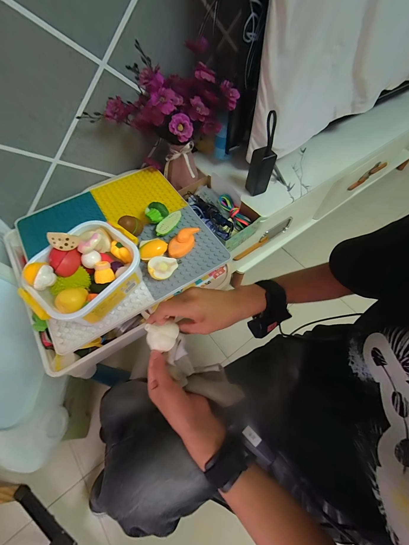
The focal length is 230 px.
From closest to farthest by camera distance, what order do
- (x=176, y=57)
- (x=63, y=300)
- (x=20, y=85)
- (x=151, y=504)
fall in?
(x=151, y=504)
(x=63, y=300)
(x=20, y=85)
(x=176, y=57)

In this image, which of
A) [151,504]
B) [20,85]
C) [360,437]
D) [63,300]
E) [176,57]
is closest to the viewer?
[360,437]

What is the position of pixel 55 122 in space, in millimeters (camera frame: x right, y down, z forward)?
(-349, -350, 546)

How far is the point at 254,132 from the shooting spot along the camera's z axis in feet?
2.192

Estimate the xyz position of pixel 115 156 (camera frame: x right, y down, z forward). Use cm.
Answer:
(-26.5, -34.5, 69.7)

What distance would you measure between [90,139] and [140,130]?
134mm

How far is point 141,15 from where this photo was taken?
0.515 m

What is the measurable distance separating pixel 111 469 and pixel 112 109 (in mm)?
695

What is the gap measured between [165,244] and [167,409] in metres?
0.364

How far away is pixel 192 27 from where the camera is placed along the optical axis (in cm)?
53.3

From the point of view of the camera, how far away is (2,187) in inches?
22.62

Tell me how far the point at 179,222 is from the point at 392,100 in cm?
106.5

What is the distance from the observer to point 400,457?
22.9 centimetres

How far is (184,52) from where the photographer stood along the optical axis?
1.777 ft

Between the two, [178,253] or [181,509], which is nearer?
[181,509]

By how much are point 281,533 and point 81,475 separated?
748 millimetres

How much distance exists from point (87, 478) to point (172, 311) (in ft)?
2.498

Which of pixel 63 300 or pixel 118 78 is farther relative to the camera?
pixel 118 78

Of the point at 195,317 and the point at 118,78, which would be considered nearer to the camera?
the point at 195,317

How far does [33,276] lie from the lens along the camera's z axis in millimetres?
422

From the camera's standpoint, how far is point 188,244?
0.566 m

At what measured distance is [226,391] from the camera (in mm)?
357

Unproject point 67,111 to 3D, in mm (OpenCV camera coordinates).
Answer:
(-318, -375, 543)
